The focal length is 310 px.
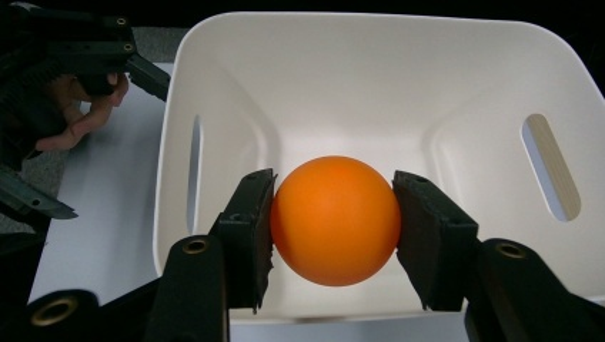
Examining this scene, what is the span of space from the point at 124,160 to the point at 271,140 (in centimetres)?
14.7

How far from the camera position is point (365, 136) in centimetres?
33.1

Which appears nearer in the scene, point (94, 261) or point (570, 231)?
point (570, 231)

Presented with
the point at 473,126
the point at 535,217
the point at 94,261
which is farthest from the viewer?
the point at 473,126

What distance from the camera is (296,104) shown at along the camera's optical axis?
28.6 cm

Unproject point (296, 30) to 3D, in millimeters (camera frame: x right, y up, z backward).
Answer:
(-4, 96, -211)

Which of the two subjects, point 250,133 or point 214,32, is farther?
point 250,133

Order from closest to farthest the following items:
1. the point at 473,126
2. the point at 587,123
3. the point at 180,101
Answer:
the point at 180,101, the point at 587,123, the point at 473,126

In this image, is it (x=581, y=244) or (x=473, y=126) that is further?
(x=473, y=126)

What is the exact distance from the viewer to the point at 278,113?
296 mm

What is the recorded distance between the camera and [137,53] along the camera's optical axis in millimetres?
213

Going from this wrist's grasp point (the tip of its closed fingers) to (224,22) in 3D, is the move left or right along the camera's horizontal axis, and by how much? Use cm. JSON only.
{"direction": "left", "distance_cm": 5.7}

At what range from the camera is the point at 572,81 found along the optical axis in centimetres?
20.7

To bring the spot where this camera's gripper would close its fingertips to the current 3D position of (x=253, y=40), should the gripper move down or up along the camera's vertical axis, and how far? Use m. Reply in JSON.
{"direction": "up", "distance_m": 0.096}

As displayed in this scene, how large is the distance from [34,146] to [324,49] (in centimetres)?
24.2

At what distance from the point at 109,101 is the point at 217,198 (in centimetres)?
12.2

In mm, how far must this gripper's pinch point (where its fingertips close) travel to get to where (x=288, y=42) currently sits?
147

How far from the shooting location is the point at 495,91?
0.873ft

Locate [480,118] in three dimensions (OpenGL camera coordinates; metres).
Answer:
(0.166, 0.048, -0.287)

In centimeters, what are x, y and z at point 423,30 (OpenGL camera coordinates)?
(8.6, 10.0, -21.9)

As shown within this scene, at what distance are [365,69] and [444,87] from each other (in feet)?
0.262

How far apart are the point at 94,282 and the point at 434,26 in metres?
0.336

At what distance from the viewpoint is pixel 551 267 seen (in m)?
0.217

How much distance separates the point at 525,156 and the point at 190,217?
29.2 cm

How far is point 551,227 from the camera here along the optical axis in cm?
22.3

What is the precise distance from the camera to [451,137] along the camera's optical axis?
321mm

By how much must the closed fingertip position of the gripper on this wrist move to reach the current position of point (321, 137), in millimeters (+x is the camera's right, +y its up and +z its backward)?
(12, 42, -215)
